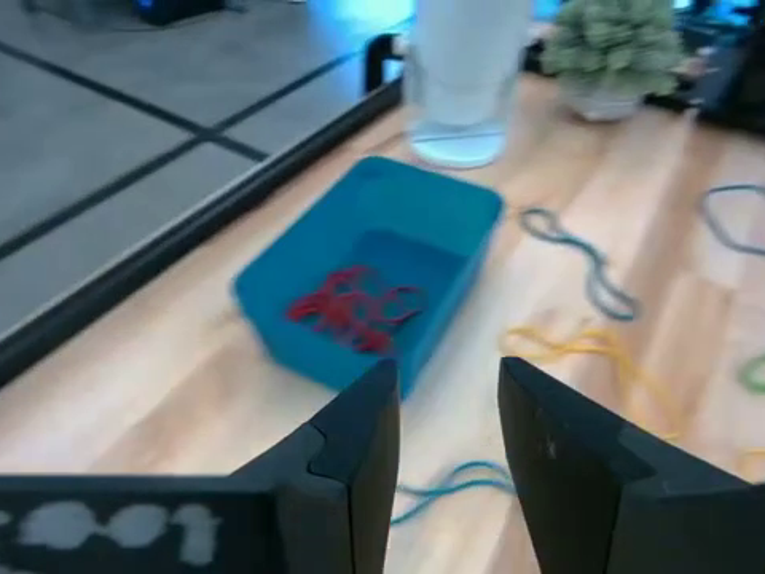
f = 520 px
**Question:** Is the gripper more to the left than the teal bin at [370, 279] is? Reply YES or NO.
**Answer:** NO

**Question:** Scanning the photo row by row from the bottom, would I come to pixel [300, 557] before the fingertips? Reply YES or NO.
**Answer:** YES.

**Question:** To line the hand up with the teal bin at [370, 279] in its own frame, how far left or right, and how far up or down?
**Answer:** Move 0.040 m to the left and 0.078 m down.

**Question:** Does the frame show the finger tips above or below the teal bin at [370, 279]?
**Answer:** The finger tips appear below the teal bin at [370, 279] in the frame.

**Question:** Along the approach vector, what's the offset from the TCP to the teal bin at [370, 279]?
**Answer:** Something like 0.300 m.

